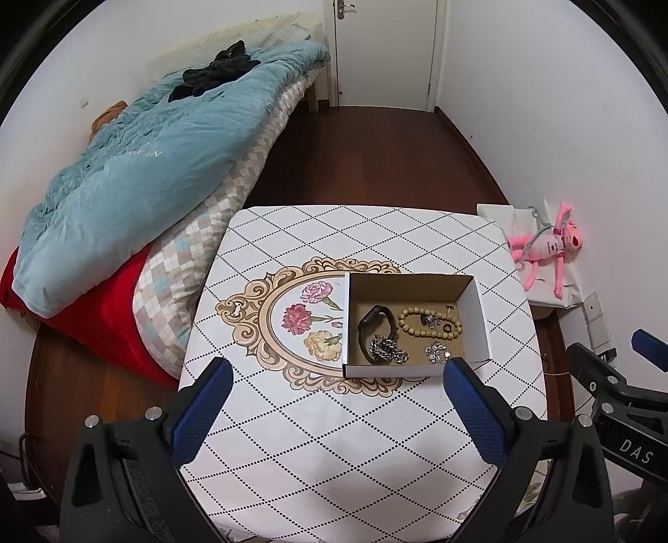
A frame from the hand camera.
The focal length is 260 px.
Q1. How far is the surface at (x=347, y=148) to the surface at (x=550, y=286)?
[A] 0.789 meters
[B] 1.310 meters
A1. B

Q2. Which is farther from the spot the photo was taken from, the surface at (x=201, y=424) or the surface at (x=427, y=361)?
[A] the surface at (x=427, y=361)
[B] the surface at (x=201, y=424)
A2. A

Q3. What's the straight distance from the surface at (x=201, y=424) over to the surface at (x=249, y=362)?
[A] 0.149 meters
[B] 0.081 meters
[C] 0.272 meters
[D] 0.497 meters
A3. C

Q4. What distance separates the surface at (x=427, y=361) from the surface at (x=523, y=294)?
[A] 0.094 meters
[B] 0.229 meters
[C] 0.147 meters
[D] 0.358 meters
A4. B

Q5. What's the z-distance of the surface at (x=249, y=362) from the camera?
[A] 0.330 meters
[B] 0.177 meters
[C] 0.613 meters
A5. A

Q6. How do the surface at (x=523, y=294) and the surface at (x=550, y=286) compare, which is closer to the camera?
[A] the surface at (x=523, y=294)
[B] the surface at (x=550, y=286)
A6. A

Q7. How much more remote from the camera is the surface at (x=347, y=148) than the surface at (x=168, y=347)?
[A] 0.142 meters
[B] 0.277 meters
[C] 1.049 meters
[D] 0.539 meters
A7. C

